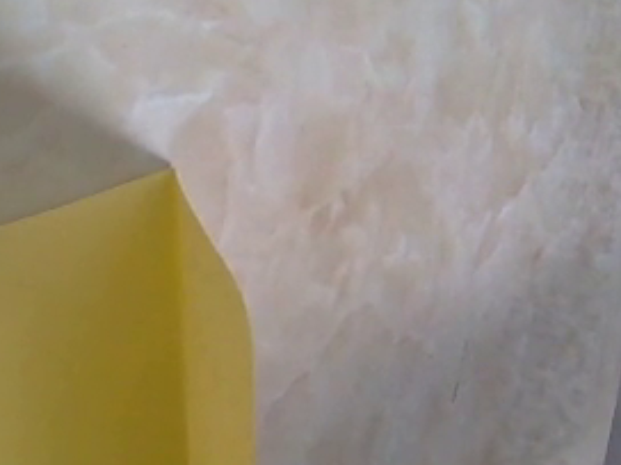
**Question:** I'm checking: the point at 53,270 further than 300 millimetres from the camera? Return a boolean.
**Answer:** false

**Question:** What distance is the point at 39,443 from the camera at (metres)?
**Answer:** 0.137 metres

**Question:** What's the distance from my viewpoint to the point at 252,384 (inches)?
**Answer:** 7.4 inches

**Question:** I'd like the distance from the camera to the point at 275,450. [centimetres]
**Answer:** 20.5 centimetres

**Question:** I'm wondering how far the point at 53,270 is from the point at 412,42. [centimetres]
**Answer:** 12.9 centimetres

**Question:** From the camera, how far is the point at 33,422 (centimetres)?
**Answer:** 13.5 centimetres

